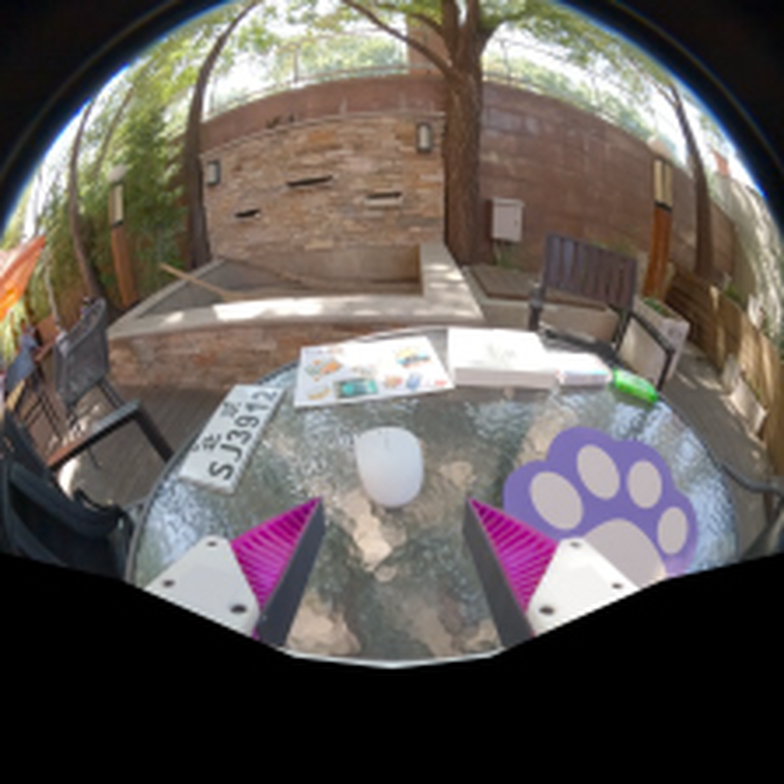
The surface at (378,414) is 0.0cm above the table.
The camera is 24.7cm above the table.
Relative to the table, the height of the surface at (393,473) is 3.4cm.
